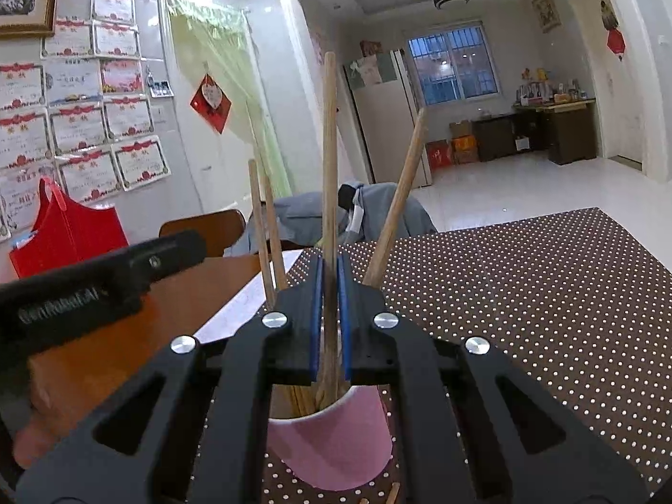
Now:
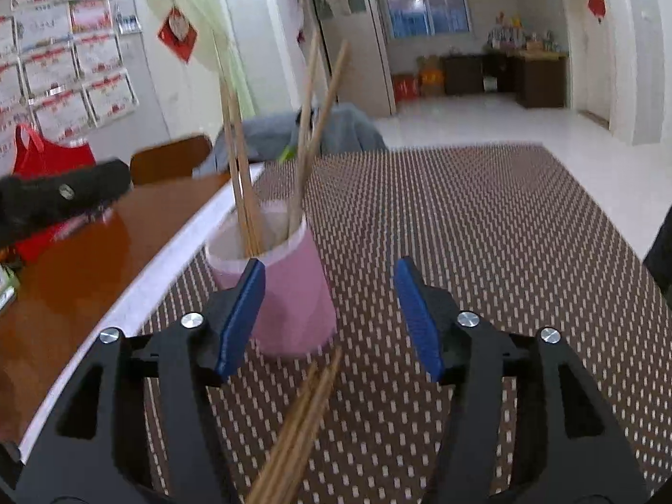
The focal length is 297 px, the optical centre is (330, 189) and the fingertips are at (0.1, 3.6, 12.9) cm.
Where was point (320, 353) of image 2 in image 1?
[372, 489]
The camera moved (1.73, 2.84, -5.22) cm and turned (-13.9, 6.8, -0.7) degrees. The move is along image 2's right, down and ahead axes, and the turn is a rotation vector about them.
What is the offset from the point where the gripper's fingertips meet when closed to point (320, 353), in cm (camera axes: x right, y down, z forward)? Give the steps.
In image 1: (372, 489)
Lens distortion: too large to triangulate
Estimated depth ≈ 22.2 cm
Right of the camera ≈ -0.8 cm
Down from the camera ≈ 13.8 cm
Offset = (right, down, depth) - fingertips = (-0.8, 13.8, 22.2) - (0.1, 3.6, 12.9) = (-0.9, 10.2, 9.3) cm
Would the fingertips close on that exact spot? no
